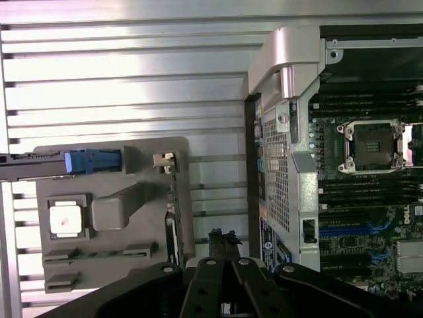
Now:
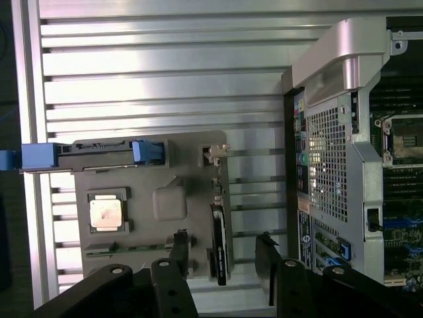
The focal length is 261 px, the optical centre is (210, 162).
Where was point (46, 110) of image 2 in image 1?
[7, 116]
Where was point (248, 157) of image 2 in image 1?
[211, 163]
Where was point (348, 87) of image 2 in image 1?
[285, 95]
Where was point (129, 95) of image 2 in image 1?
[91, 101]
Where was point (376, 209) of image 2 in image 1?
[312, 220]
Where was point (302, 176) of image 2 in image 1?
[261, 183]
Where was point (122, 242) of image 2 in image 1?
[84, 248]
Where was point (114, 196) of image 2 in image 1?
[74, 202]
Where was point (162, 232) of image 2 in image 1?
[124, 238]
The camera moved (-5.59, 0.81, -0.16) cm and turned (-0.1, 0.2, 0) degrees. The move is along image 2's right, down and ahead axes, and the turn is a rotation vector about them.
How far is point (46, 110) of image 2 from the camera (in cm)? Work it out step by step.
Match in image 1: (7, 116)
Lens distortion: small
Corrected for the turn = (7, 116) rotated by (0.1, -0.2, 0) degrees = (5, 115)
Parallax in x = 5 - 46 = -41 px
Pixels from centre = 5 - 210 = -205 px
Depth = (focal length · move right - pixels from centre · move ahead) / parallax = (261 · (-5.59) - (-205) · (-0.16)) / (-41) = (-1458.99 - 32.8) / (-41) = -1491.79 / (-41) = 36.4 cm
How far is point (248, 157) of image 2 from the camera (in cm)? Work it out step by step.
Match in image 1: (211, 163)
Lens distortion: small
Corrected for the turn = (211, 163) rotated by (0.1, -0.2, 0) degrees = (210, 163)
Parallax in x = 210 - 248 = -38 px
Pixels from centre = 210 - 210 = 0 px
Depth = (focal length · move right - pixels from centre · move ahead) / parallax = (261 · (-5.59) - 0 · (-0.16)) / (-38) = (-1458.99 - 0) / (-38) = -1458.99 / (-38) = 38.4 cm
